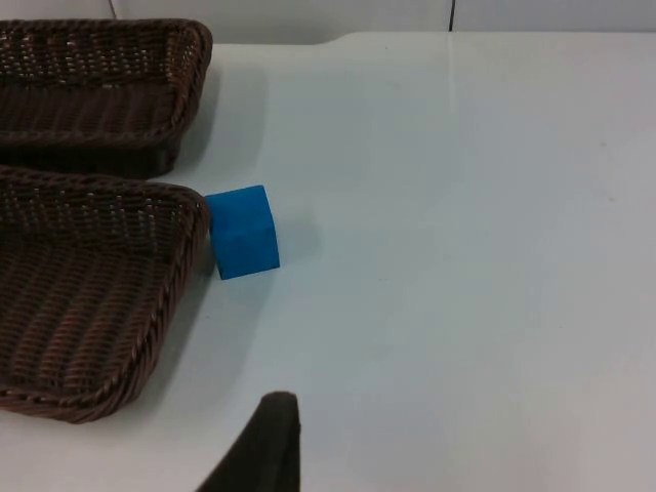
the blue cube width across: 4.7 cm
